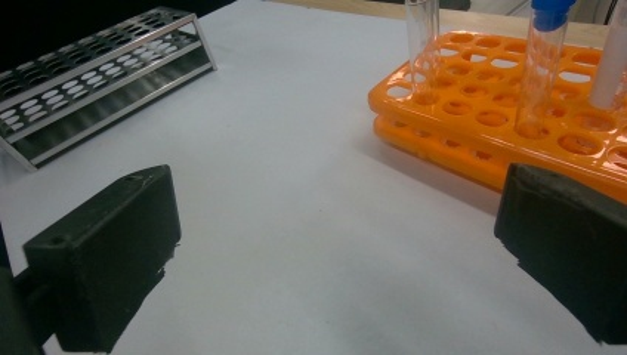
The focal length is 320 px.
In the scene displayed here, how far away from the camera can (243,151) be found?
0.30m

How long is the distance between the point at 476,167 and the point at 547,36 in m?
0.09

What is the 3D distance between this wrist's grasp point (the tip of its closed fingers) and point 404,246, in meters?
0.10

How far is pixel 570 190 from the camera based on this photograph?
0.219ft

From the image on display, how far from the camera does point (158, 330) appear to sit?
0.617 feet

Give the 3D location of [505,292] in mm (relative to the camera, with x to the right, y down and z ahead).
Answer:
(102, 61, 169)

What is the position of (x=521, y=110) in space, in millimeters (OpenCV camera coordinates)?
(114, -37, 174)

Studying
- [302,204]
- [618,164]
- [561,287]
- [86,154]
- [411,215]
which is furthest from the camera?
[86,154]

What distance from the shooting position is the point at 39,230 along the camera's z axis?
0.27 metres

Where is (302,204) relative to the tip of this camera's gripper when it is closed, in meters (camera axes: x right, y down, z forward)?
(-0.017, 0.014, 0.126)

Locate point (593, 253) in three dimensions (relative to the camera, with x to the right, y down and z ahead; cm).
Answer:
(5.4, 1.5, 6.2)

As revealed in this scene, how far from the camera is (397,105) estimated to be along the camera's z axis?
0.23 m

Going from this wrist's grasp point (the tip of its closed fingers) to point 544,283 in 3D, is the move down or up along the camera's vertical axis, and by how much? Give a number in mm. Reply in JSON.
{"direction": "down", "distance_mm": 18}

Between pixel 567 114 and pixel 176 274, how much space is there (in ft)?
0.86

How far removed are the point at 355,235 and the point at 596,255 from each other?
0.504ft

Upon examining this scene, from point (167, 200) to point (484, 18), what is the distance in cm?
50.7

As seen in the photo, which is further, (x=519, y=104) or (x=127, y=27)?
(x=127, y=27)

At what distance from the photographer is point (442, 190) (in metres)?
0.22

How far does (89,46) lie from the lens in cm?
37.9

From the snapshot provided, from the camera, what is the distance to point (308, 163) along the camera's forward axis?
27.0 cm

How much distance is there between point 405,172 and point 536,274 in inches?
6.75

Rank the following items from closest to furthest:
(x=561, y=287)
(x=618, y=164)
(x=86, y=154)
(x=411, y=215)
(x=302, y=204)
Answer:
(x=561, y=287) → (x=618, y=164) → (x=411, y=215) → (x=302, y=204) → (x=86, y=154)

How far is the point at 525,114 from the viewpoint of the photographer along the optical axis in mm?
173

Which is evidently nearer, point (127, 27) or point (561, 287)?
point (561, 287)

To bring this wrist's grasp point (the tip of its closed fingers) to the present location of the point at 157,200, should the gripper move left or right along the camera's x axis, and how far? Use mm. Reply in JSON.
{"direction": "left", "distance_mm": 46}

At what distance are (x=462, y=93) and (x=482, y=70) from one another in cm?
3.3

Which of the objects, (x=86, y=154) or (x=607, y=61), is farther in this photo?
(x=86, y=154)
